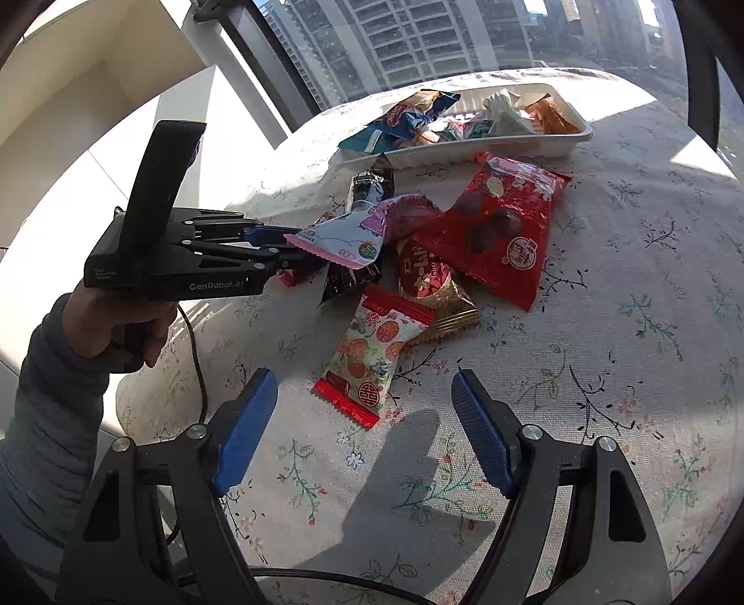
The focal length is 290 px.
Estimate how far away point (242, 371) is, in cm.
23.1
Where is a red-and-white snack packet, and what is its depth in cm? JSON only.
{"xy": [355, 383], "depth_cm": 15.7}
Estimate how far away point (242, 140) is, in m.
0.57
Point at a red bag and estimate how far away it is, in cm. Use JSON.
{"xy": [492, 234], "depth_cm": 14.3}
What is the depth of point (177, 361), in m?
0.28
